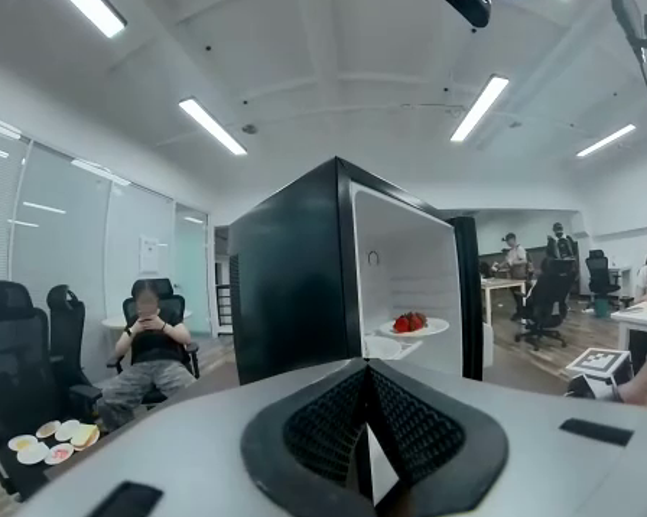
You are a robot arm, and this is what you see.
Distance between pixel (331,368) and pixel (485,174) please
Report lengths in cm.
about 456.3 cm
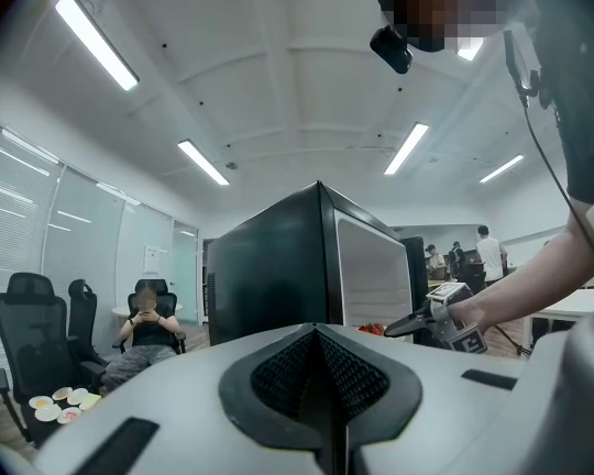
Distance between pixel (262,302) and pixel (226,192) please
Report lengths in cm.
about 443.0 cm
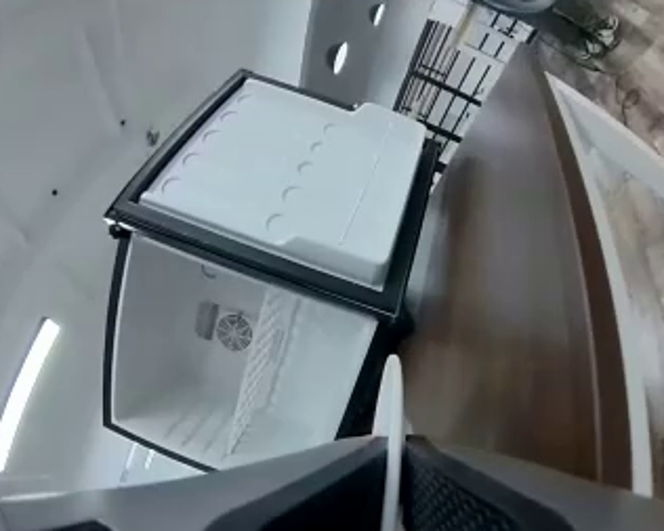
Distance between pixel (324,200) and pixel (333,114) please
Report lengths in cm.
about 20.7 cm
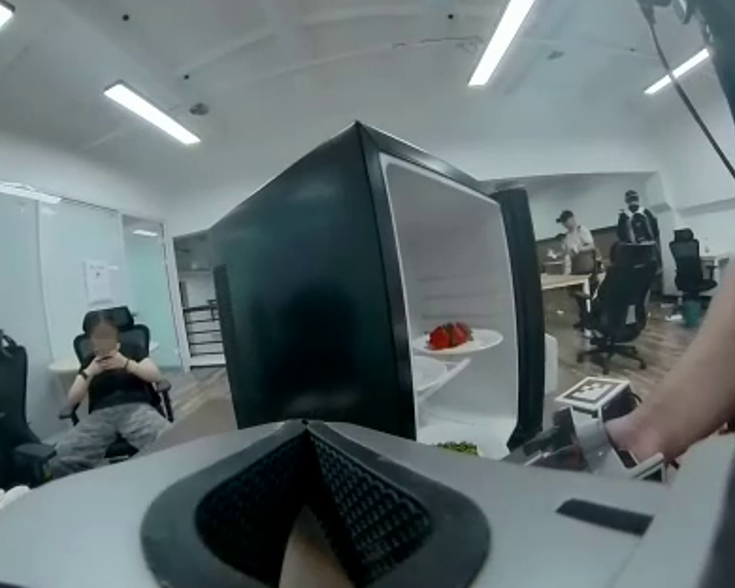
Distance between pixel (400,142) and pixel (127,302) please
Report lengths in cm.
about 374.9 cm
